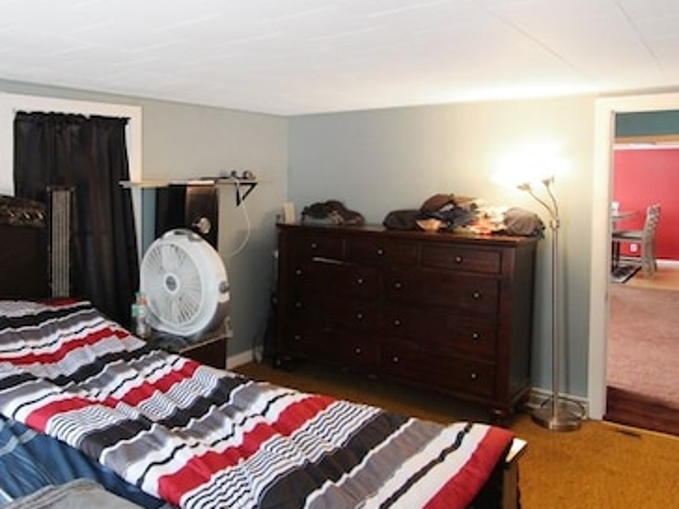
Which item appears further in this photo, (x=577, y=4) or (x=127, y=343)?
(x=127, y=343)

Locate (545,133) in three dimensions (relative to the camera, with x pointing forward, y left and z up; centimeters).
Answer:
(427, -122, 73)

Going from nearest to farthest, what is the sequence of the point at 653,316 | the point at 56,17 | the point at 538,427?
the point at 56,17
the point at 538,427
the point at 653,316

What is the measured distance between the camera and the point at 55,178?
3439 mm

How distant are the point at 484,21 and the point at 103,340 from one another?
78.0 inches

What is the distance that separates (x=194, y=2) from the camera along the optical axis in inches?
77.7

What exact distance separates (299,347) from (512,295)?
1.53 metres

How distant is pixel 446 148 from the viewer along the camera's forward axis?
15.2ft

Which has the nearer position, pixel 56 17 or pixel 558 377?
pixel 56 17

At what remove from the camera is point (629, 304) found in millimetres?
7782

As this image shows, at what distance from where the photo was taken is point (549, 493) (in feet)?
10.5

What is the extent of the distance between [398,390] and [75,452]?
2.99m

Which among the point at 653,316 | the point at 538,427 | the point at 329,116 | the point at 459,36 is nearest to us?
the point at 459,36

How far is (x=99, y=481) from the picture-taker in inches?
67.0

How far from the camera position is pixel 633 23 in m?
2.38

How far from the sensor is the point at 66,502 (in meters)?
1.42

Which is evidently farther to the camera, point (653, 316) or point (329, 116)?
point (653, 316)

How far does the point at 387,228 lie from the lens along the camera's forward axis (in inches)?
178

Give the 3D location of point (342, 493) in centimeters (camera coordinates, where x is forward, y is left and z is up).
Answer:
(167, 0, -60)

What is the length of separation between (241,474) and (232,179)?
2886mm

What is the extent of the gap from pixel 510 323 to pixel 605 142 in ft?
3.86

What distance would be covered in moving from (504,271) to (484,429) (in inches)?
78.7

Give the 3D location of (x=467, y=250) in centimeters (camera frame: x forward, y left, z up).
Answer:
(404, -73, 2)
